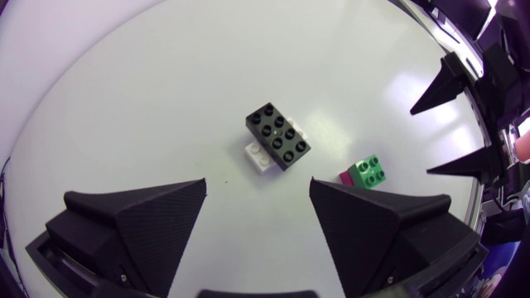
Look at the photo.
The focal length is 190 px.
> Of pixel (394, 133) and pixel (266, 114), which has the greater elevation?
pixel (266, 114)
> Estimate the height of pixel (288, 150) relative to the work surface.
0.040 meters
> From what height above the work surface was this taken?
0.202 meters
